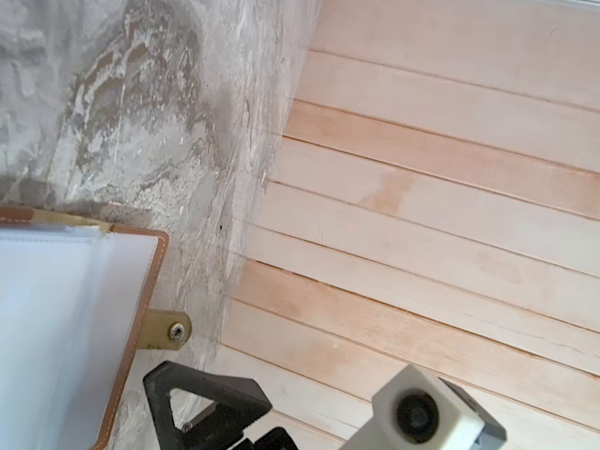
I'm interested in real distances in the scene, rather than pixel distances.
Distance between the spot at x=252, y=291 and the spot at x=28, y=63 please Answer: 631 millimetres
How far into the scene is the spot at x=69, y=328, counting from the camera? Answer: 129 millimetres
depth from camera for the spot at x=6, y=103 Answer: 92 millimetres
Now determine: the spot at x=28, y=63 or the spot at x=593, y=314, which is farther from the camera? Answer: The spot at x=593, y=314
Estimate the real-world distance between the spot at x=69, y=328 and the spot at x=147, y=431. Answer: 229 millimetres
